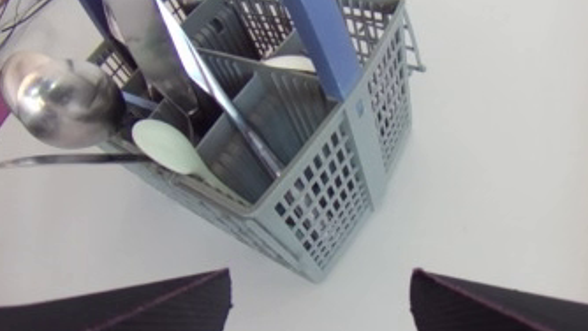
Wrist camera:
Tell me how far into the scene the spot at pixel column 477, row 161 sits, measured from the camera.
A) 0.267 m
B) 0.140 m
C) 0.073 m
A
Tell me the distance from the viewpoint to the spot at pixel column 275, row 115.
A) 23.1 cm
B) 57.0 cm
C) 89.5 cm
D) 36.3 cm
A
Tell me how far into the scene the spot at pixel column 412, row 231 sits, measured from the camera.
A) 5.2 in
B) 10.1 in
B
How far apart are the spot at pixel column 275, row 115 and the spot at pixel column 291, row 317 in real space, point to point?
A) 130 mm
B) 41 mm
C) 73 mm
A
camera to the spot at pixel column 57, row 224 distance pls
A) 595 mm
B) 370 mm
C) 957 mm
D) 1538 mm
B
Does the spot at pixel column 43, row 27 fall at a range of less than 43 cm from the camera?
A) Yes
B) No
B
